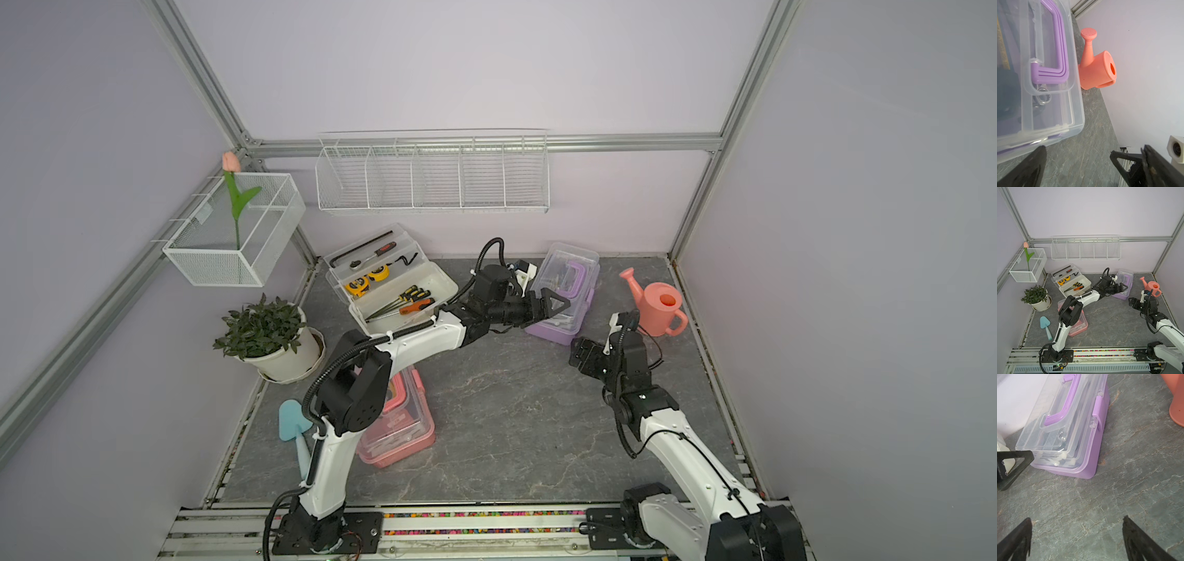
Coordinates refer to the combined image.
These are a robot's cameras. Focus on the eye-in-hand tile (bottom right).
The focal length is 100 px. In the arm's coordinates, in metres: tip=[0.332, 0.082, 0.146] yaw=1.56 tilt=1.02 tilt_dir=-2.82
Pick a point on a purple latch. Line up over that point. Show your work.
Purple latch: at (1098, 412)
Going straight down, the gripper lands at: (1109, 524)
Offset right in the image ~ 0.022 m (as if seen from straight overhead; perspective puts the point's pixel left of the landing spot)
Offset up in the image ~ 0.191 m
Image right, in the arm's axes = (cos(yaw), sin(yaw)) = (cos(1.56), sin(1.56)) = (0.011, 1.000)
Image up, in the arm's axes = (-sin(yaw), cos(yaw)) = (-1.000, 0.011)
Move = offset right * image right + offset up * image up = 0.022 * (0.011, 1.000) + 0.191 * (-1.000, 0.011) = (-0.191, 0.024) m
Target = tip + move = (0.332, 0.082) + (-0.191, 0.024) = (0.141, 0.106) m
Distance to move = sqrt((-0.191)**2 + 0.024**2) = 0.193 m
Lined up before the move (within 0.02 m)? 0.193 >= 0.02, so no
